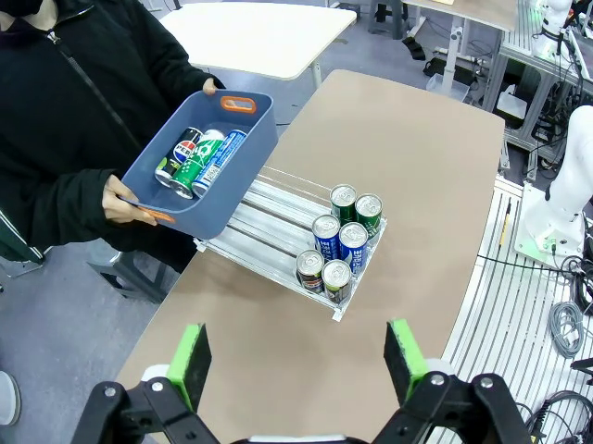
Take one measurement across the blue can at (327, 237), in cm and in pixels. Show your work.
True span ≈ 4.2 cm
Edge pixels: (315, 237), (338, 237)
Span in the image = 338 - 315 = 23 px
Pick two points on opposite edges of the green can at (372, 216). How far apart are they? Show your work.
True span ≈ 4.6 cm
Edge pixels: (357, 216), (381, 216)
Span in the image = 381 - 357 = 24 px
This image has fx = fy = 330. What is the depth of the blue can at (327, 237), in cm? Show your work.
Depth = focal length × true span / span in the image = 330 × 4.2 / 23 = 60.3 cm
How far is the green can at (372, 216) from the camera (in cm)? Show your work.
Depth = focal length × true span / span in the image = 330 × 4.6 / 24 = 63.2 cm
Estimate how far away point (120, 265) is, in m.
1.39
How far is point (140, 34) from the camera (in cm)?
64.7
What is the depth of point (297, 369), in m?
0.62
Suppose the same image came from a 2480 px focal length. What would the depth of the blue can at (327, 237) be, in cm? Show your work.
Depth = focal length × true span / span in the image = 2480 × 4.2 / 23 = 452.9 cm
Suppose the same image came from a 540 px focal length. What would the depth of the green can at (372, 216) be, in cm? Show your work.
Depth = focal length × true span / span in the image = 540 × 4.6 / 24 = 103.5 cm
